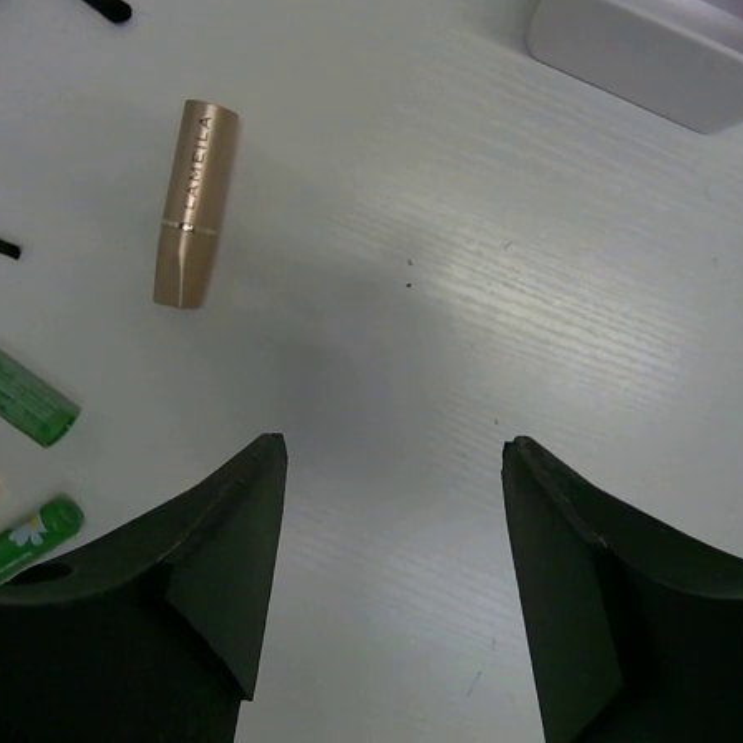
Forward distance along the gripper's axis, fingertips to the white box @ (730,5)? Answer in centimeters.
18.5 cm

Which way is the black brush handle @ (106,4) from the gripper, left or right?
left

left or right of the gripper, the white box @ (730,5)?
right

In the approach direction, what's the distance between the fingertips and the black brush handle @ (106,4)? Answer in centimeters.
18.9 cm

